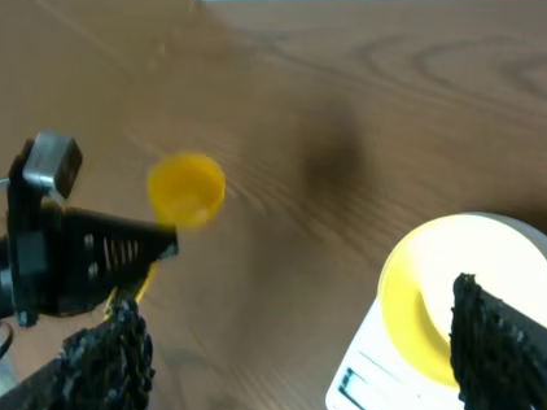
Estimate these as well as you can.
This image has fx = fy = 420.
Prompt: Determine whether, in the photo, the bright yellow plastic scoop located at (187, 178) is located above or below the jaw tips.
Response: above

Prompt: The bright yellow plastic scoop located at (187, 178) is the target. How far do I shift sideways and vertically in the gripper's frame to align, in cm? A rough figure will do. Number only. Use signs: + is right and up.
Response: (-9, -8)

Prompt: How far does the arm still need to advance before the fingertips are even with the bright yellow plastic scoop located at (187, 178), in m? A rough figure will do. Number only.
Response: 0.26

